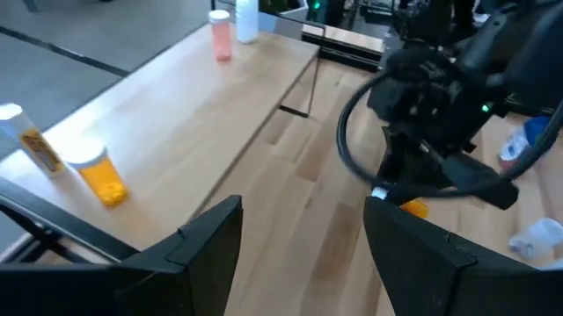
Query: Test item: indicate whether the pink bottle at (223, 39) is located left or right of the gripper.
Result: Left.
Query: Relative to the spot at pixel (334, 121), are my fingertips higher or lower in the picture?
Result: Lower.
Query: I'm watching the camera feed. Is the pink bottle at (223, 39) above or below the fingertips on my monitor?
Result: Above.
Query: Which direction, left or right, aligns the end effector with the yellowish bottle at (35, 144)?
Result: Left.
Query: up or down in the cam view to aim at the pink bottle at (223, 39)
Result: Up.
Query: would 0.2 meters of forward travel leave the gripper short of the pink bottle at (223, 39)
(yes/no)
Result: Yes.
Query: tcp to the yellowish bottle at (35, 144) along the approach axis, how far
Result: Roughly 0.127 meters.
